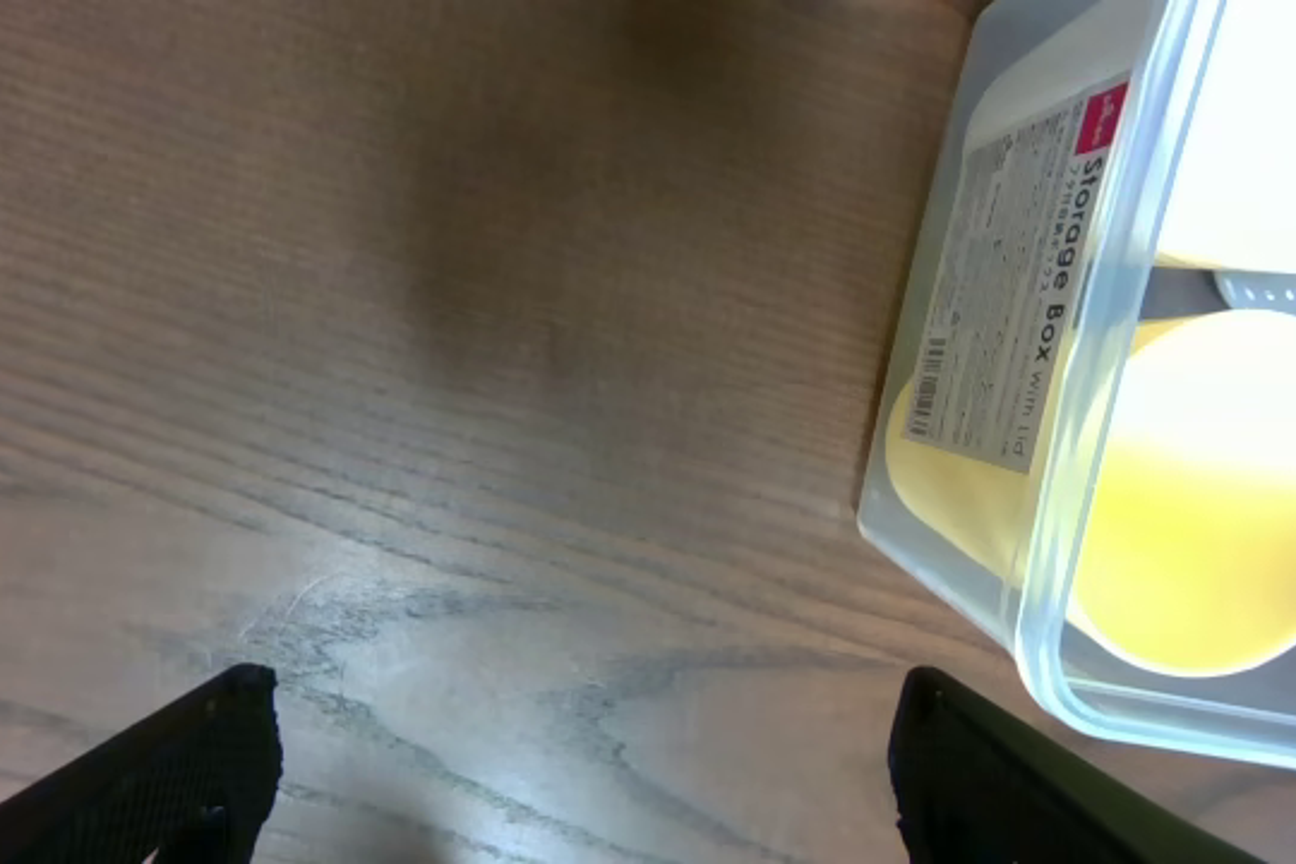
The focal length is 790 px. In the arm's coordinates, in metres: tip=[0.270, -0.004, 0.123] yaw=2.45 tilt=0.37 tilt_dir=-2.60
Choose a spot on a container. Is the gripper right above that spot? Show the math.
Container: pixel (1162, 507)
Where the gripper would land: (526, 503)
Error right in the image ≈ 0.133 m
Error up in the image ≈ 0.012 m
Image right, in the arm's axes = (cos(yaw), sin(yaw)) = (cos(2.45), sin(2.45)) = (-0.770, 0.638)
Image up, in the arm's axes = (-sin(yaw), cos(yaw)) = (-0.638, -0.770)
Move = error right × image right + error up × image up = 0.133 × (-0.770, 0.638) + 0.012 × (-0.638, -0.770) = (-0.110, 0.076) m
Goal = tip + move = (0.270, -0.004) + (-0.110, 0.076) = (0.160, 0.072) m
Length of the move = √((-0.110)² + 0.076²) = 0.134 m
Lined up (within 0.02 m)? 0.134 ≥ 0.02, so no
